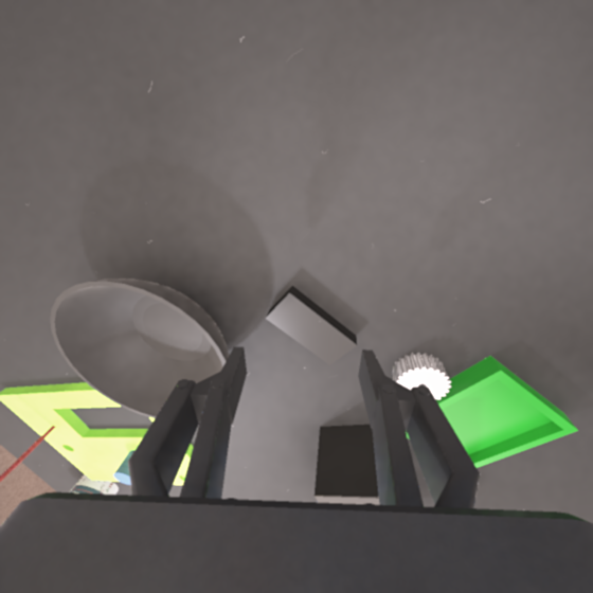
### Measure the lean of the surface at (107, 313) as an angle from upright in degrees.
43

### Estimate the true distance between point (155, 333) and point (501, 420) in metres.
0.284

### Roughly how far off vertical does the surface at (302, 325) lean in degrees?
90

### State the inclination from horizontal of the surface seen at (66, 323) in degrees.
72

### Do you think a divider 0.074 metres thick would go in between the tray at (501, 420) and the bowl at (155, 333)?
yep

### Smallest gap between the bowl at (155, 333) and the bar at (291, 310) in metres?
0.031

